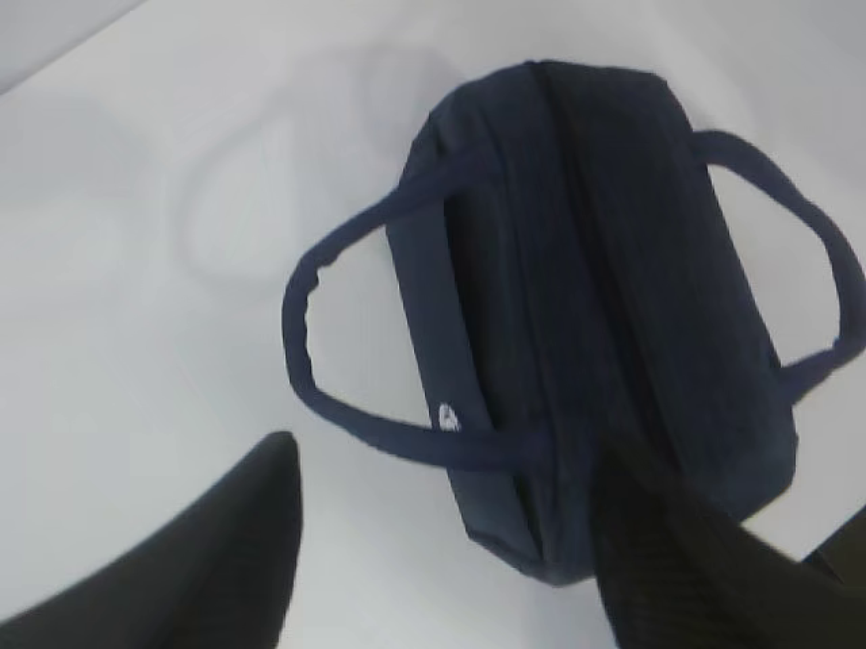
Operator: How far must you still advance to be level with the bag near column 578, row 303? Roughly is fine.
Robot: 6 inches ahead.
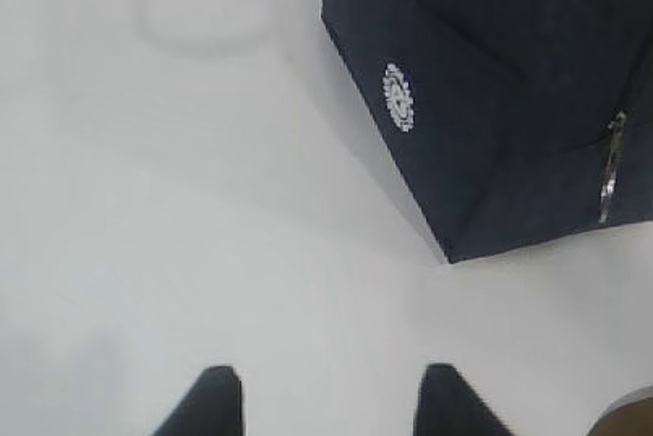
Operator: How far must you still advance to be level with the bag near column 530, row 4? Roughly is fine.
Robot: 8 inches ahead.
